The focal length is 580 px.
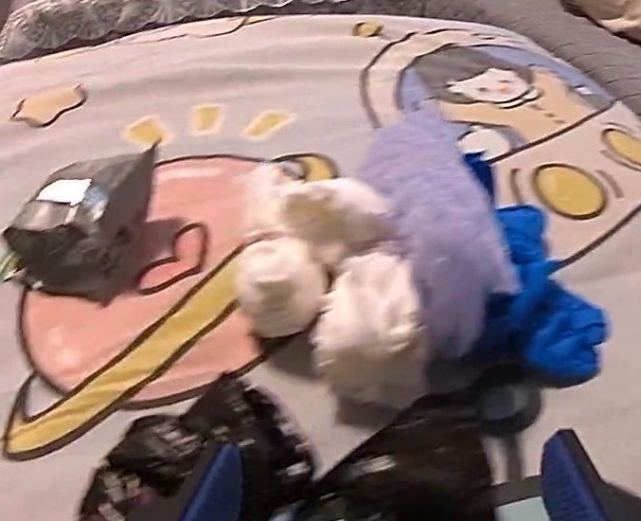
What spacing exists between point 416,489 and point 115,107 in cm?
30.9

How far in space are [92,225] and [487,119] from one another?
9.92 inches

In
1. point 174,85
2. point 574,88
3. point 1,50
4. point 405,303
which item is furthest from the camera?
point 1,50

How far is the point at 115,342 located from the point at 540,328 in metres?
0.168

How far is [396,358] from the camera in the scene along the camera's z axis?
0.188m

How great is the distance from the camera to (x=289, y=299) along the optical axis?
202mm

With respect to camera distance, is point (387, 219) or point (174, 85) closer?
point (387, 219)

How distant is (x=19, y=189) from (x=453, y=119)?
26.6cm

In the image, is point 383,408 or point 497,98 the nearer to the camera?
point 383,408

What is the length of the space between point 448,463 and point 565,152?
9.70 inches

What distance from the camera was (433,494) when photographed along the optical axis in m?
0.157

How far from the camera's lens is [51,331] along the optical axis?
0.226 m

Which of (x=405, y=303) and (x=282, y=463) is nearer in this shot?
(x=282, y=463)

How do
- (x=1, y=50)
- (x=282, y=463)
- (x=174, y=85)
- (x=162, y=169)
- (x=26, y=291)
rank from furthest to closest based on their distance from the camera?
(x=1, y=50), (x=174, y=85), (x=162, y=169), (x=26, y=291), (x=282, y=463)

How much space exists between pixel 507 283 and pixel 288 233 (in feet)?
0.276

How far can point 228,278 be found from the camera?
0.823 feet

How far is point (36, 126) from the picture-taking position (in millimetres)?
341

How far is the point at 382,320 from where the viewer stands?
188 millimetres

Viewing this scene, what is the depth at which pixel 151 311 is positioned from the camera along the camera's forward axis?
237 millimetres

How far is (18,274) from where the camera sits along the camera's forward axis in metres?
0.250

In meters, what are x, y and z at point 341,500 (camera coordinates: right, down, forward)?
(0.005, 0.065, 0.149)

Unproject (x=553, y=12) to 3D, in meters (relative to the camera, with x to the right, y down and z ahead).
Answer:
(0.443, -0.498, 1.009)

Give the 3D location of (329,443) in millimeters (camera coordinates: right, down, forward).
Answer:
(3, 63, 193)
